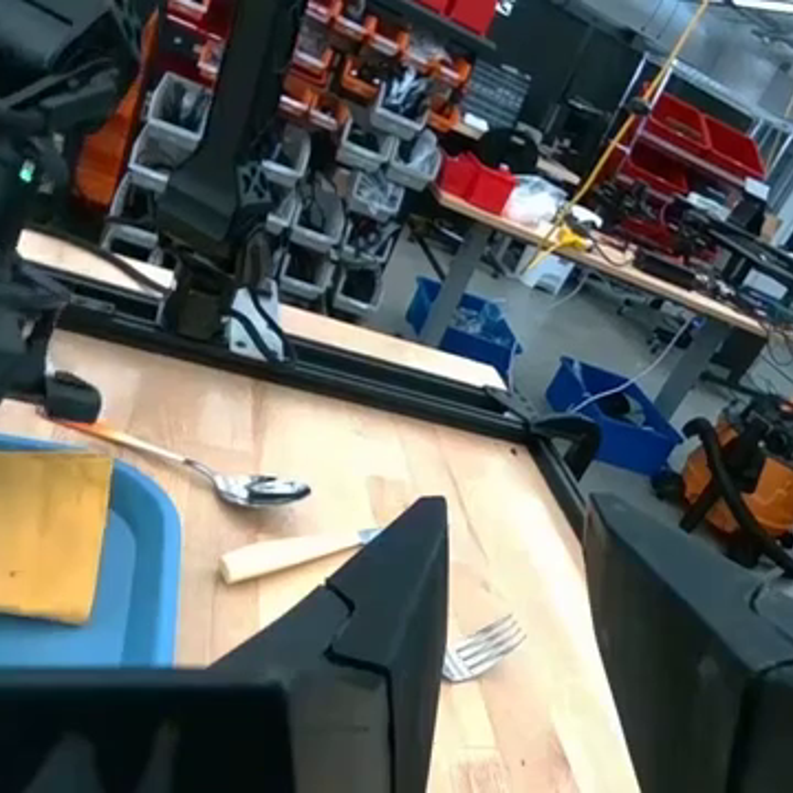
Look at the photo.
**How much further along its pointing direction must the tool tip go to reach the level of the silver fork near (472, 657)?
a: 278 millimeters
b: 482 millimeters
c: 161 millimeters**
a

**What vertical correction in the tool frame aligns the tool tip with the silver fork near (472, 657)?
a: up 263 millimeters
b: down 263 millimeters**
b

